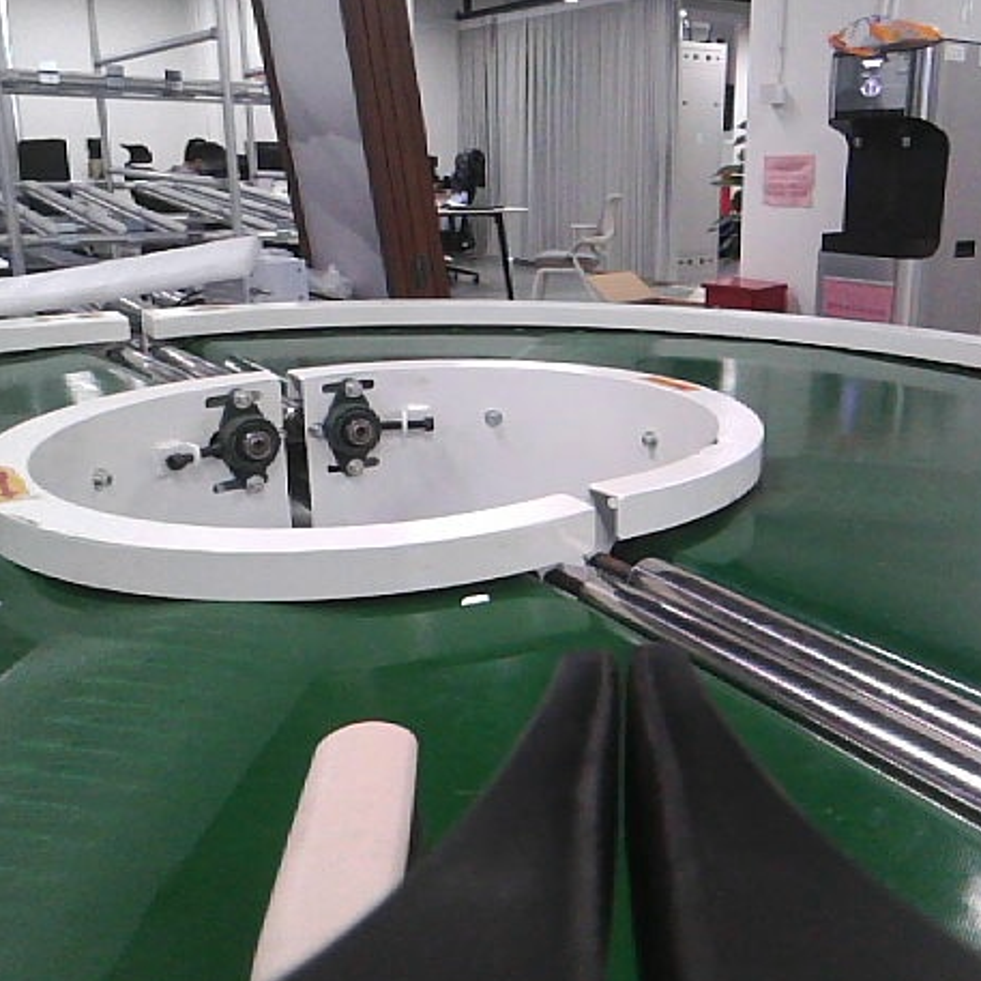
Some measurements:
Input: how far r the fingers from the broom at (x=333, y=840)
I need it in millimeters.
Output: 245 mm
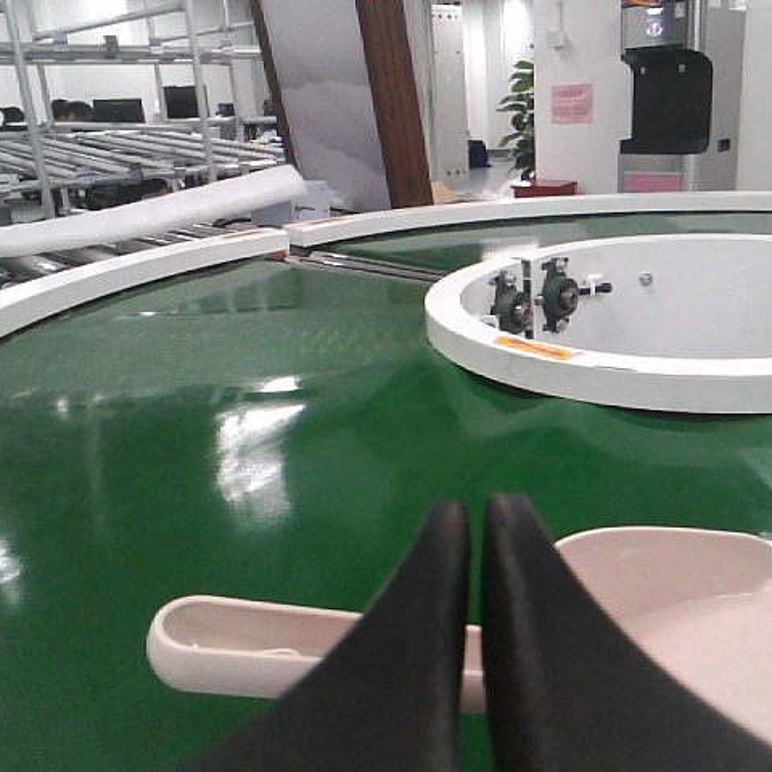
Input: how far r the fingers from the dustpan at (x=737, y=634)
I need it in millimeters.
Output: 298 mm
